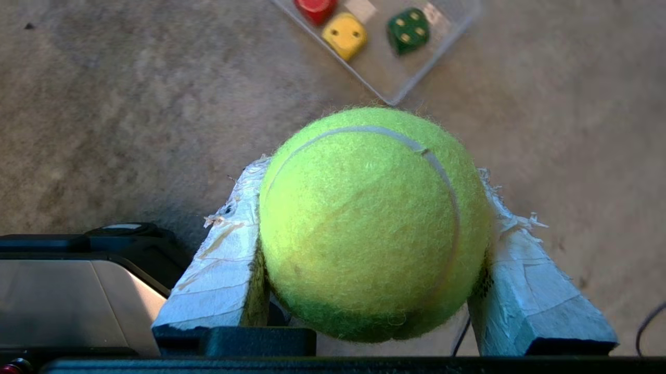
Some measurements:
Grasp planning: width of the yellow die @ column 345, row 34 (m)? Digits only. -> 0.057
What distance separates the dark green die @ column 408, row 30 from the yellow die @ column 345, row 34 (m)? Digits only. -> 0.089
